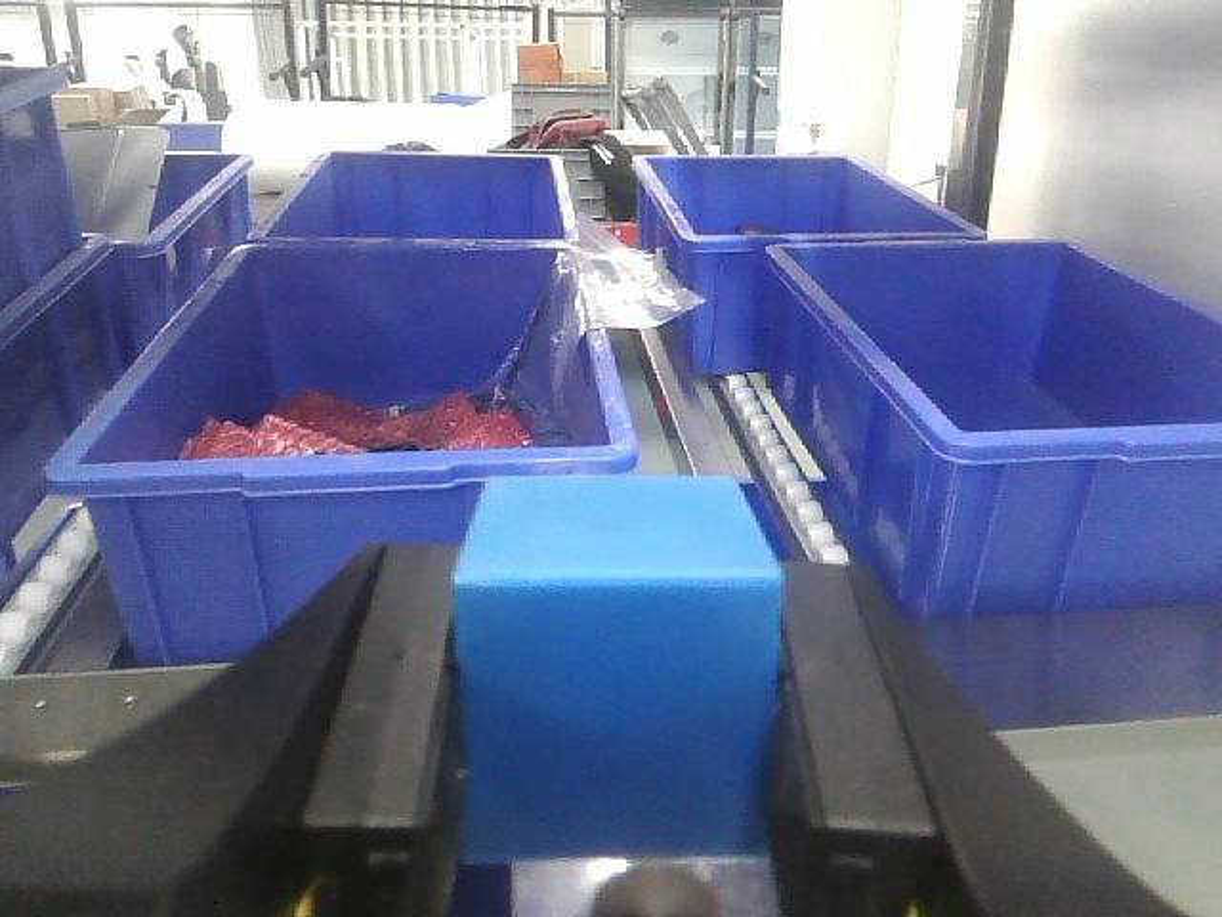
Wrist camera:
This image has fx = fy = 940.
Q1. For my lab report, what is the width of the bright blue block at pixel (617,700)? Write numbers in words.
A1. Three centimetres.

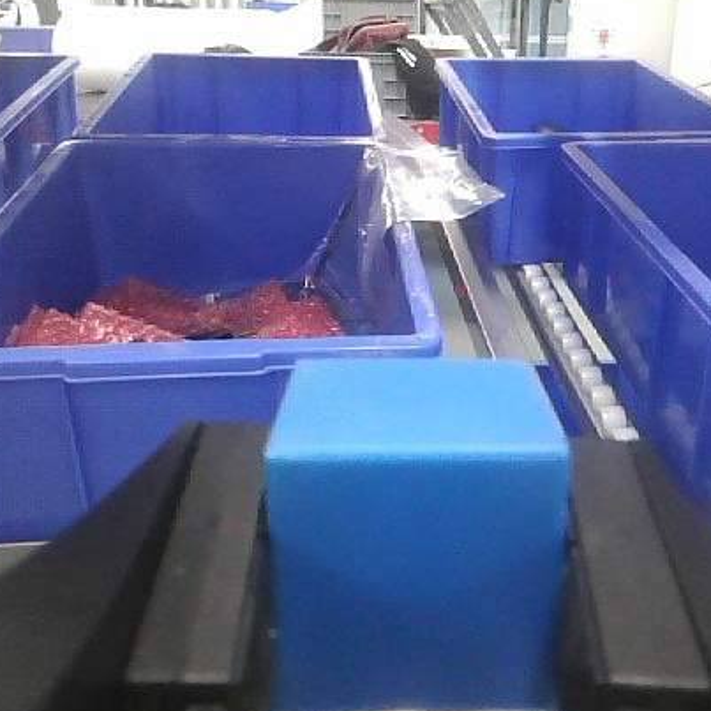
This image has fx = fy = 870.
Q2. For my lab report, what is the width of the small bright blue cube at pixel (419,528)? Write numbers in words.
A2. Three centimetres.

